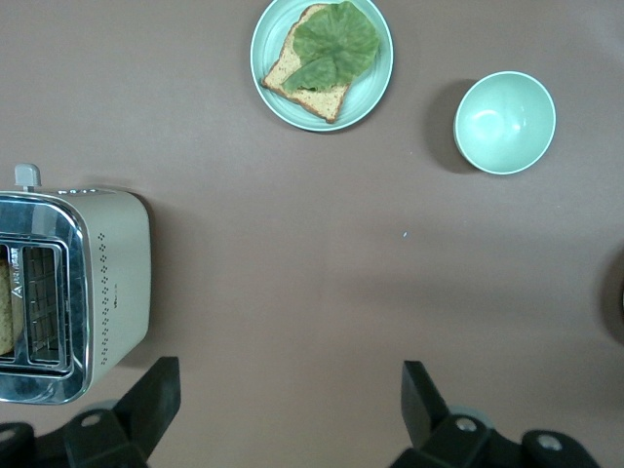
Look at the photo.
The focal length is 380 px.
the toaster at (76, 260) depth along approach from the fingertips (millimetres)	256
the toaster at (76, 260) left-right relation to gripper	left
gripper-frame vertical shift to the toaster at (76, 260) (millimetres; positive means down)	-15
